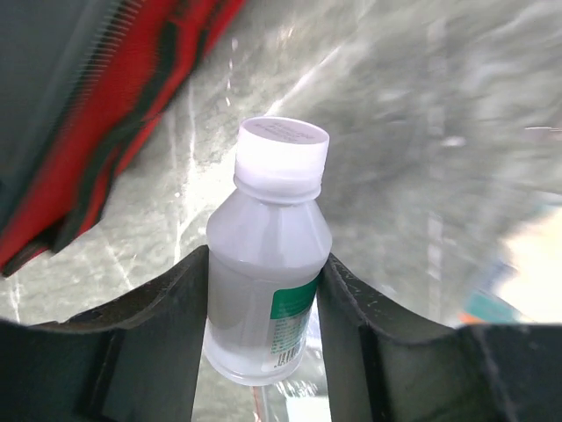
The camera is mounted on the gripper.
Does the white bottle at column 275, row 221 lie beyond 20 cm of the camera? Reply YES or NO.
NO
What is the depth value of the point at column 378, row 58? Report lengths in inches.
About 6.8 in from the camera.
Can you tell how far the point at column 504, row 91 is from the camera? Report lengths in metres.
About 0.173 m.
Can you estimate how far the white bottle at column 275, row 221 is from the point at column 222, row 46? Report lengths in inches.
Around 4.6 in, point to point.
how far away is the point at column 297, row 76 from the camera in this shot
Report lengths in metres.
It's roughly 0.182 m from the lens.
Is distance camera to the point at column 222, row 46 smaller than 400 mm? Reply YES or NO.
YES
